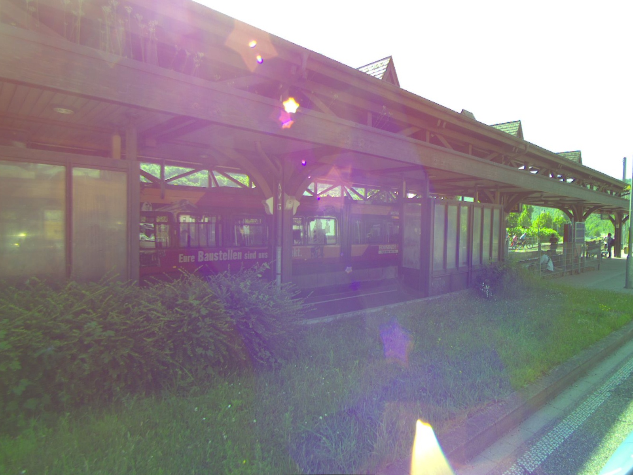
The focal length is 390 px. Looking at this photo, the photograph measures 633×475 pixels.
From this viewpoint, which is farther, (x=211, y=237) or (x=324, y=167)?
(x=211, y=237)

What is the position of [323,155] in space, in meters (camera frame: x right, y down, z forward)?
(0.12, -1.40, 6.96)

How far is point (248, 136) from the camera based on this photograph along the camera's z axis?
5.93m

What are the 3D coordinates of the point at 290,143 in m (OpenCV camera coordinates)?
(-0.41, -1.47, 6.34)

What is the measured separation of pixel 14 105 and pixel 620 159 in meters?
58.5

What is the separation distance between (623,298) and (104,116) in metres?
10.2

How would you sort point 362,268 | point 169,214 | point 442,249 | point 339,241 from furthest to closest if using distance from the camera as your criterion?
point 339,241, point 362,268, point 169,214, point 442,249

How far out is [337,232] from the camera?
19.2 meters

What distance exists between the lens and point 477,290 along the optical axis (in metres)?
8.66

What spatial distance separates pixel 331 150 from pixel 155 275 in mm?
9430

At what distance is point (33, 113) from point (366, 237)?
1683 centimetres

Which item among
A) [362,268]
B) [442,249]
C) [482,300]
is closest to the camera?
[482,300]

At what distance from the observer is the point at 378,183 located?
11.6 meters

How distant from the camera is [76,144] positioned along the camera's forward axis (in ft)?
21.8

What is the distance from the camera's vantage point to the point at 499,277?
8.97 meters

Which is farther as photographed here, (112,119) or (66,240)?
(112,119)

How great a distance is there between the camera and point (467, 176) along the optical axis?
387 inches

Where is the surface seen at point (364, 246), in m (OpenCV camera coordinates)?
(2.51, 0.44, 20.54)

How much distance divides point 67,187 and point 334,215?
603 inches

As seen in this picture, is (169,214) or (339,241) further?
(339,241)

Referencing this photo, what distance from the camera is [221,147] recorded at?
6843mm

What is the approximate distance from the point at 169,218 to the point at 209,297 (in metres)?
3.49

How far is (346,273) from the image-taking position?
16158 millimetres
